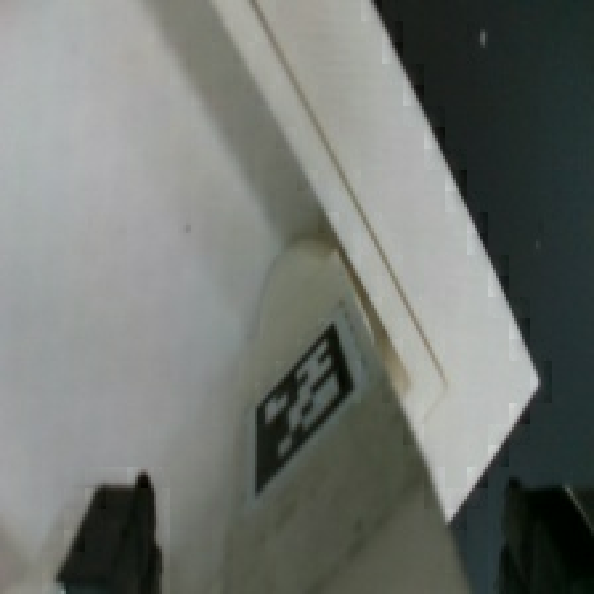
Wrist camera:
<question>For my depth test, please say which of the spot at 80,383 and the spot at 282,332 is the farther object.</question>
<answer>The spot at 80,383</answer>
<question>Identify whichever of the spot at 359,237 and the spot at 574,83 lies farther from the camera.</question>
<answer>The spot at 574,83</answer>
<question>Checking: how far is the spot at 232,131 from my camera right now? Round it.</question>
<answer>5in</answer>
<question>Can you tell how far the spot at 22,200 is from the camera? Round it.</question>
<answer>5in</answer>
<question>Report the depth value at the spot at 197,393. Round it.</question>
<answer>5in</answer>
